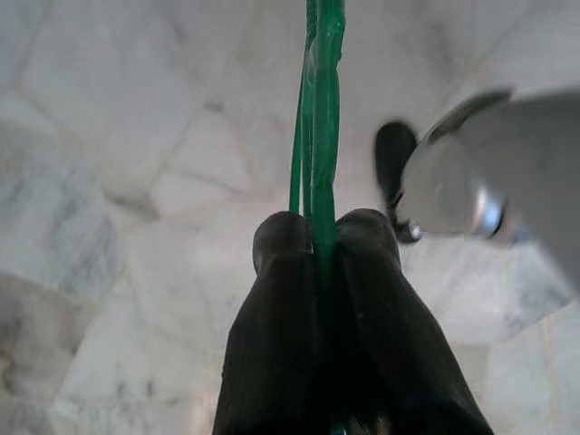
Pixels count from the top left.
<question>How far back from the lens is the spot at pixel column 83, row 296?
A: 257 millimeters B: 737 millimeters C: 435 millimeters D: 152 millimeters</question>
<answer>B</answer>
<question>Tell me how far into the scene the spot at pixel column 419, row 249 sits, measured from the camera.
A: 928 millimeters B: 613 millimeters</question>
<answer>B</answer>
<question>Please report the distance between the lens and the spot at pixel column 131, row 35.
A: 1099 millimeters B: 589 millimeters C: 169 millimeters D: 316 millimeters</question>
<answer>B</answer>
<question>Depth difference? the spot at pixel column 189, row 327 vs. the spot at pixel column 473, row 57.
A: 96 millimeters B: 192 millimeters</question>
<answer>B</answer>
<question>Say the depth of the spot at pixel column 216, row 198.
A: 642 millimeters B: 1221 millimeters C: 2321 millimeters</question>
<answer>A</answer>
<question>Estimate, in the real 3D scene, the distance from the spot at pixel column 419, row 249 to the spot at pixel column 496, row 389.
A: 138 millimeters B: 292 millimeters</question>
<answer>B</answer>
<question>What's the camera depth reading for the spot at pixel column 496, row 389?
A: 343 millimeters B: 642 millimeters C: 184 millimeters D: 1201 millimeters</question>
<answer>B</answer>
